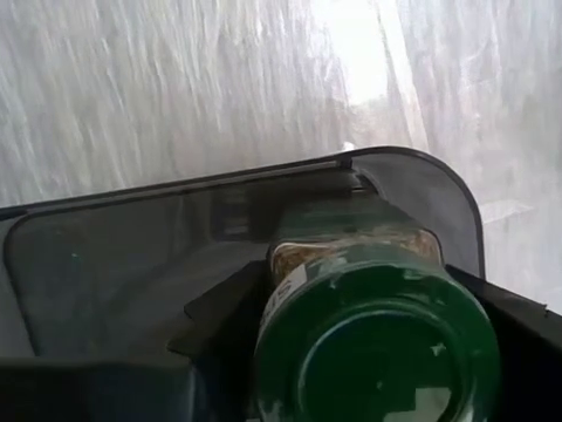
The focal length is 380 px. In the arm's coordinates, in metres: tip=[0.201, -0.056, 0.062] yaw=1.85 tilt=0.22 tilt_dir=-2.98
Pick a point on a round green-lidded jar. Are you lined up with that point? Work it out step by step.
Round green-lidded jar: pixel (376, 340)
Where the gripper would land: (357, 276)
Error right in the picture ≈ -0.003 m
Error up in the picture ≈ 0.004 m
Picture right, in the arm's axes = (cos(yaw), sin(yaw)) = (cos(1.85), sin(1.85)) = (-0.276, 0.961)
Picture up, in the arm's axes = (-sin(yaw), cos(yaw)) = (-0.961, -0.276)
Move = error right · picture right + error up · picture up = -0.003 · (-0.276, 0.961) + 0.004 · (-0.961, -0.276) = (-0.003, -0.004) m
Goal = tip + move = (0.201, -0.056) + (-0.003, -0.004) = (0.198, -0.060) m
Distance to move = √((-0.003)² + (-0.004)²) = 0.005 m
Lined up (within 0.02 m)? 0.005 < 0.02, so yes
